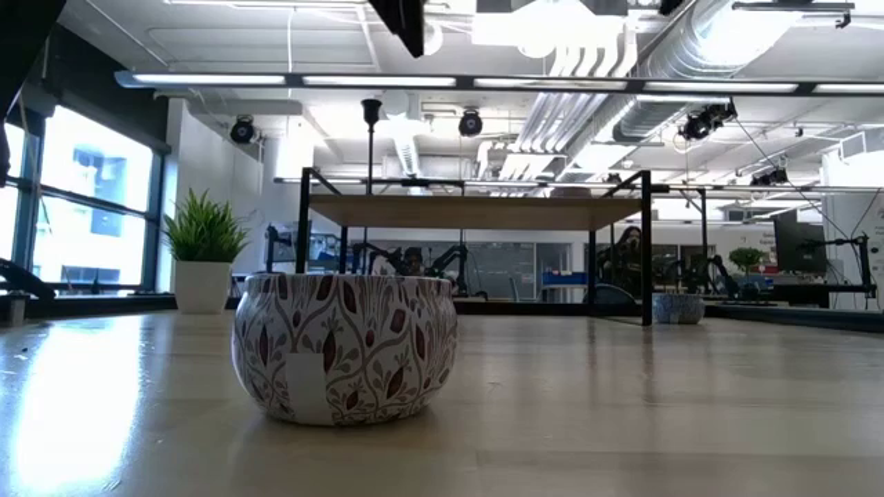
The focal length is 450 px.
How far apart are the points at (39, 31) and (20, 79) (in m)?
0.05
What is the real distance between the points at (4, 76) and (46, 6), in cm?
7.1
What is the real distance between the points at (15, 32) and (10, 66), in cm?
2.9
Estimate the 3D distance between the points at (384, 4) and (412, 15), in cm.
7.3
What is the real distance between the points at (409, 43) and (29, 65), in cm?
33.6
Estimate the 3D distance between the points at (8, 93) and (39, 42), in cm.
5.2
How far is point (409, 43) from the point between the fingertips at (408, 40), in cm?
3.1
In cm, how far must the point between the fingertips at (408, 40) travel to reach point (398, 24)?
3.4
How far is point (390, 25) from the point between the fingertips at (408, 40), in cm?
3.4
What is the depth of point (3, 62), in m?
0.38
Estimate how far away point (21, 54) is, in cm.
38.8
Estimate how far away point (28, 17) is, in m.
0.38
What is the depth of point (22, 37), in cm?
38.4
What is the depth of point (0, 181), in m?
0.40
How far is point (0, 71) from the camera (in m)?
0.38
